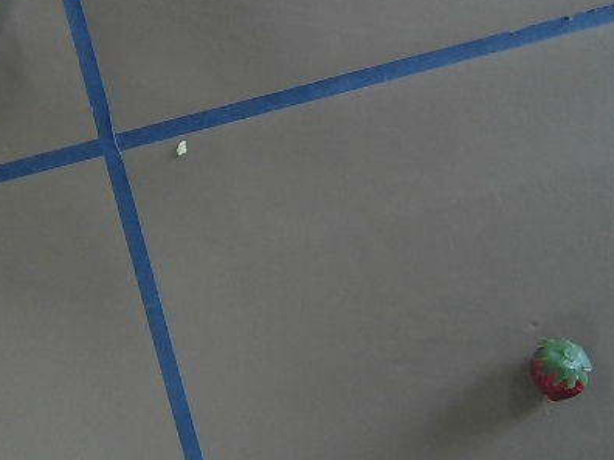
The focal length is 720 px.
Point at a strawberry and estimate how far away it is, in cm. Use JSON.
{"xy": [558, 363], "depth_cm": 38.0}
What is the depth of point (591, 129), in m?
0.404
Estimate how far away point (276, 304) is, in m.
0.407
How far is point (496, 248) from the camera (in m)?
0.406
